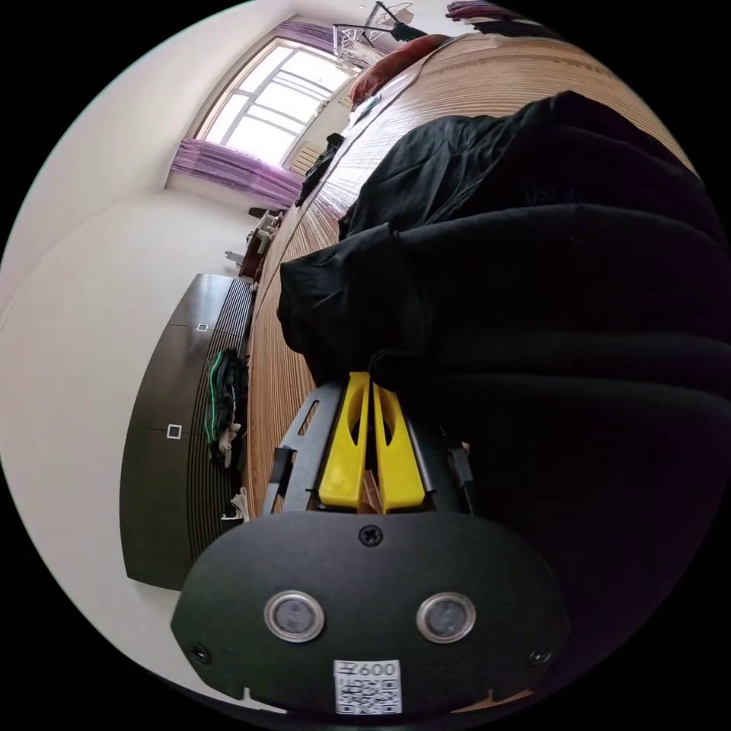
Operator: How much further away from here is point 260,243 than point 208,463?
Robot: 3.1 ft
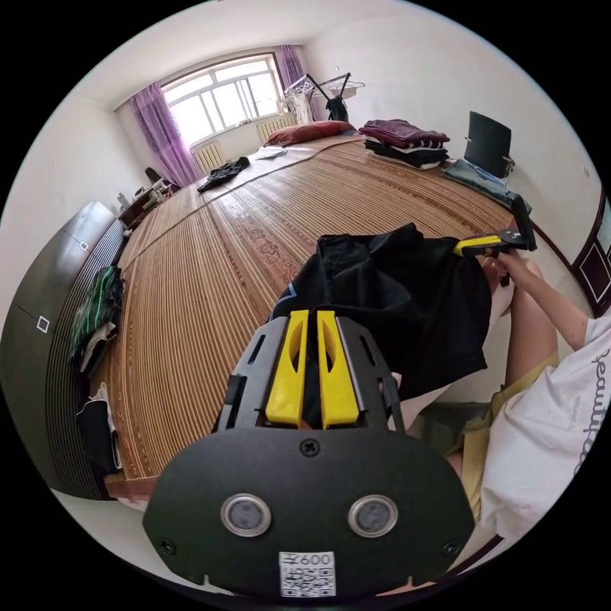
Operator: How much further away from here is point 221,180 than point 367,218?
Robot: 1.5 ft
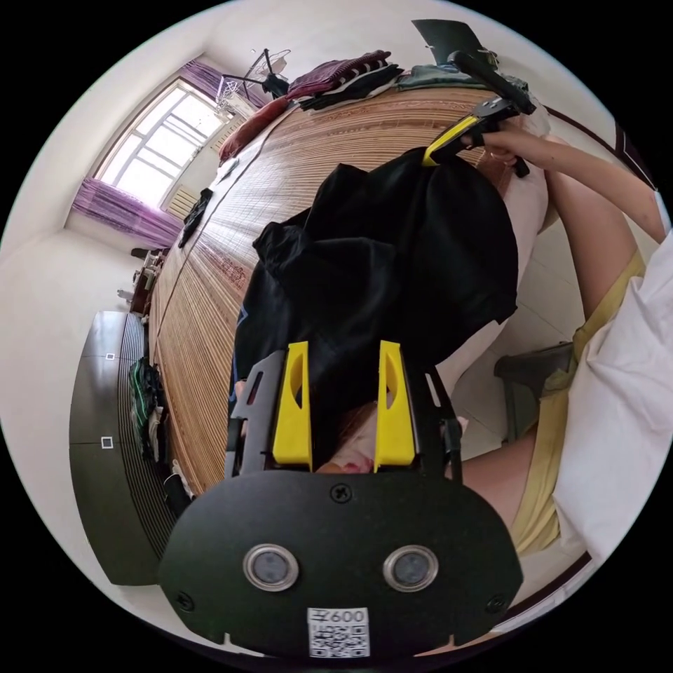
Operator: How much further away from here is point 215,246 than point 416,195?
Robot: 1.2 ft
